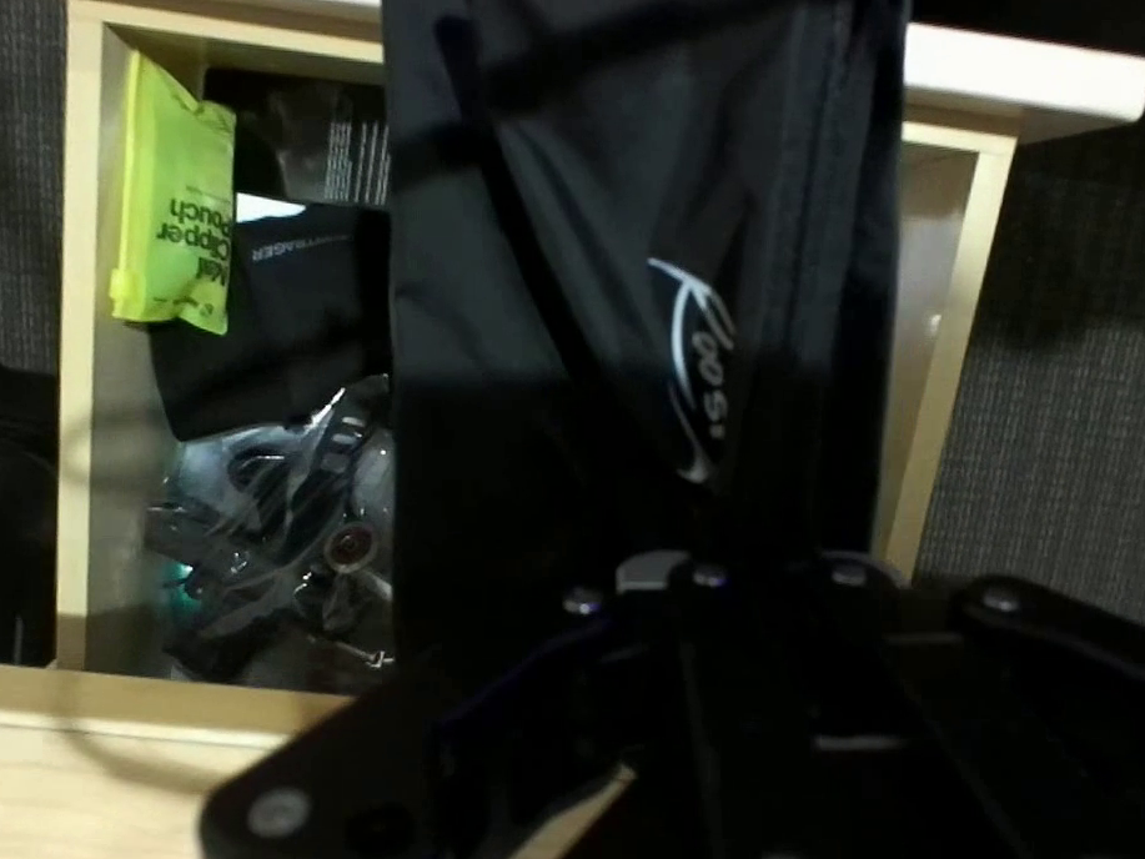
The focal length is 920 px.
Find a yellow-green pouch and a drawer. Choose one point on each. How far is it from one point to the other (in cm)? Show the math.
Yellow-green pouch: pixel (180, 206), depth ≈ 35.7 cm
Drawer: pixel (74, 498), depth ≈ 34.9 cm
Offset across the image ≈ 11.9 cm
Depth offset = 35.7 - 34.9 = 0.8 cm
Distance = √(offset across the image² + depth offset²) = √(11.9² + 0.8²) = 11.9 cm
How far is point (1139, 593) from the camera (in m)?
1.06
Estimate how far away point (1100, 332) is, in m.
0.97
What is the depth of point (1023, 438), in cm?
100.1
